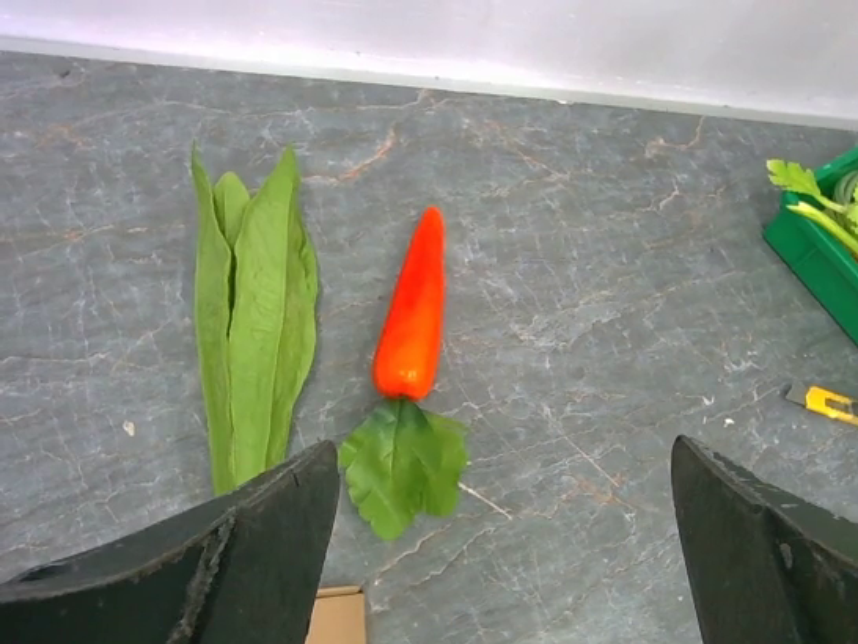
### what sideways move puts the gripper in line with the orange carrot, in mm? No need to be exact.
69mm to the left

### How far ahead of the fingertips is the orange carrot, measured along the gripper's pointing direction, in mm? No need to be exact.
244mm

### Which direction and how far sideways to align the fingertips with the long green leaf, in mm? No need to be exact.
164mm to the left

